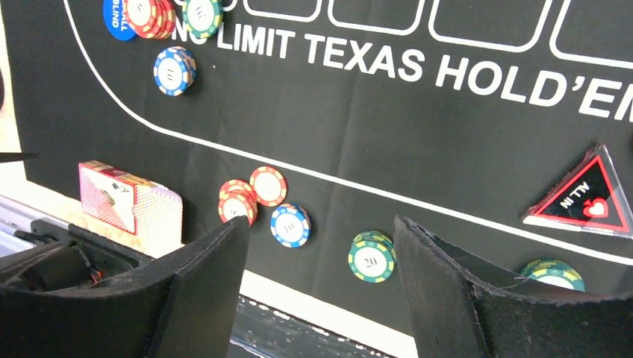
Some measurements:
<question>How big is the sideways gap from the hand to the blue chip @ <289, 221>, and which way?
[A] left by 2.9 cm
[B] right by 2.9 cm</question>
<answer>[A]</answer>
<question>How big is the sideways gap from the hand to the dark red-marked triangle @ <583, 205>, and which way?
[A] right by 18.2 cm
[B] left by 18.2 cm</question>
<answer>[A]</answer>
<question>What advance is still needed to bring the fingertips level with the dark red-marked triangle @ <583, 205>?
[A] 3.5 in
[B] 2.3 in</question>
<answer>[B]</answer>
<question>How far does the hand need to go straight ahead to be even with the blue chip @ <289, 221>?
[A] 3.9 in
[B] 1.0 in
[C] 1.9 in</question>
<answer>[A]</answer>
